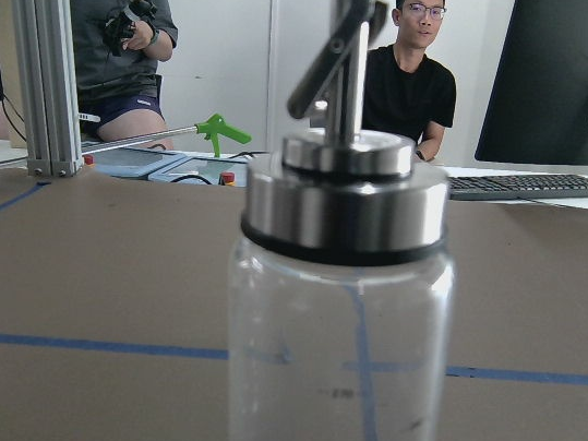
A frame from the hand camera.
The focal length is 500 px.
From the camera's viewpoint, the farther of pixel (500, 176) and pixel (534, 298) is pixel (500, 176).
From the camera's viewpoint, the farther of pixel (156, 243) and pixel (72, 426) is pixel (156, 243).
From the camera's viewpoint, the farther of pixel (85, 426) and pixel (416, 219) is pixel (85, 426).
The picture puts pixel (64, 261) at a depth of 0.455 m.
In the real scene, pixel (72, 426) and pixel (156, 243) are separated by 0.254 m, point to point.
The 3D distance between pixel (416, 219) and pixel (500, 176) comes to 1.211 m.
